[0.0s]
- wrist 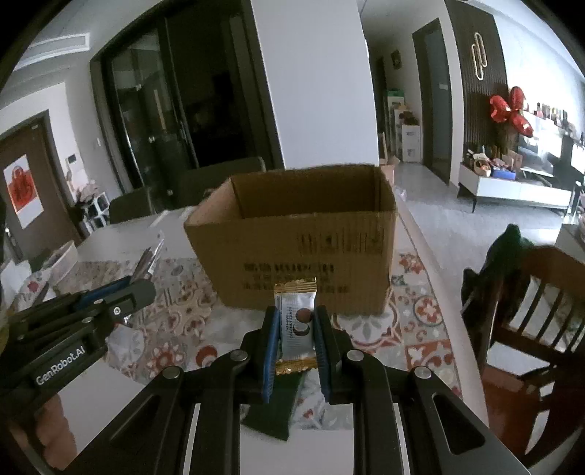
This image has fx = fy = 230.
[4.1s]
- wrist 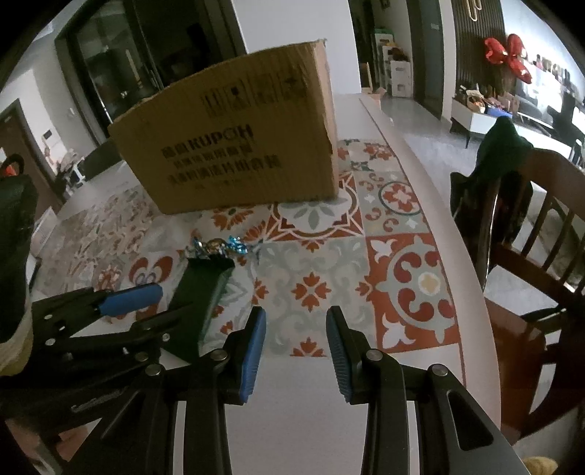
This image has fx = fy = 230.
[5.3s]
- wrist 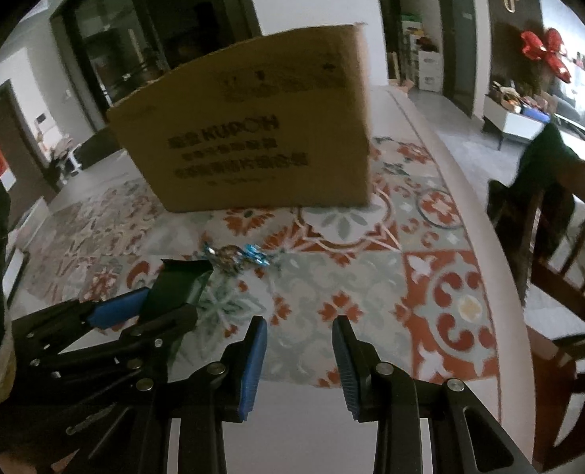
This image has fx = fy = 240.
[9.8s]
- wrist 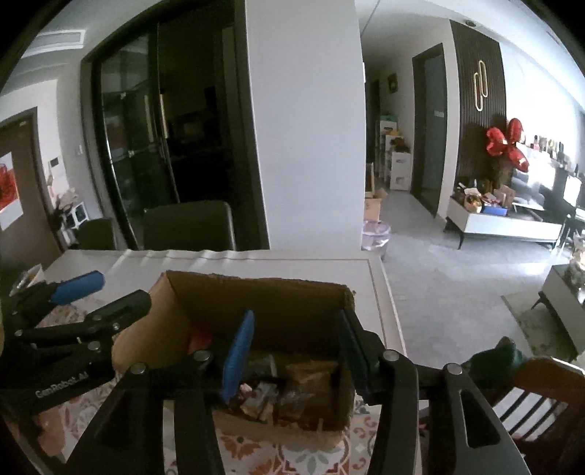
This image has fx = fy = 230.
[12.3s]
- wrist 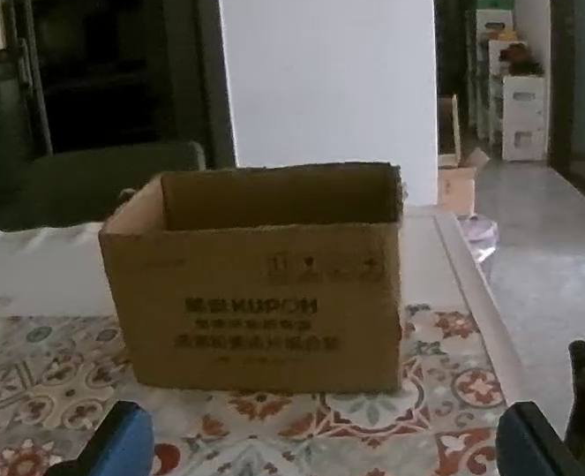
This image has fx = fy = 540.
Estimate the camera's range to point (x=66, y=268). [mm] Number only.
728
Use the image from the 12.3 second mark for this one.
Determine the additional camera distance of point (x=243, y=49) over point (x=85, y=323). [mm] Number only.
905
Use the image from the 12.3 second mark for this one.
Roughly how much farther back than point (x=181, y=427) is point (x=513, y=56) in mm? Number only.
3107
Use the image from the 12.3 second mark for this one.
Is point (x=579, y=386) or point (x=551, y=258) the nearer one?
point (x=579, y=386)
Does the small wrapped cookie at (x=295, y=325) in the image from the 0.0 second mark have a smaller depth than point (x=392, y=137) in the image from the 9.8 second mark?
Yes.
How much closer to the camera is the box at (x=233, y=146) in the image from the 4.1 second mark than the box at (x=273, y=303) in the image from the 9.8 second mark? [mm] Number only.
72
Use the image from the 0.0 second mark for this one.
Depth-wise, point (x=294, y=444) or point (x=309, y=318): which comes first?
point (x=309, y=318)
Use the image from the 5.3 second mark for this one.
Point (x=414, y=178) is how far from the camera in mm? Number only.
223
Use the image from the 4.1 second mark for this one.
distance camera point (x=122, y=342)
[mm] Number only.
79
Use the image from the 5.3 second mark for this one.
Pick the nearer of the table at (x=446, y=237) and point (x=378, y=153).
table at (x=446, y=237)
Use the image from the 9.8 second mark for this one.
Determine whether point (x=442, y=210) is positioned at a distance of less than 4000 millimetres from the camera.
Yes.
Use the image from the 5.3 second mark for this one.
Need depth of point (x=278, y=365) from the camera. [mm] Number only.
136
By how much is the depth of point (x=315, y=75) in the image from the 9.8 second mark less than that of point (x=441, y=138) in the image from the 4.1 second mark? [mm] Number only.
729
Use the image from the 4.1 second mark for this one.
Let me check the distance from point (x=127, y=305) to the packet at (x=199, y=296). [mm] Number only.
63
